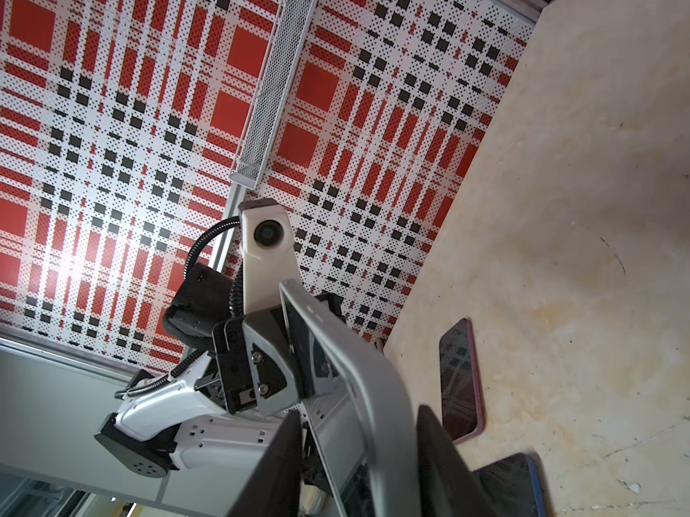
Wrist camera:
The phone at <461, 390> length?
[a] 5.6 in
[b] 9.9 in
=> a
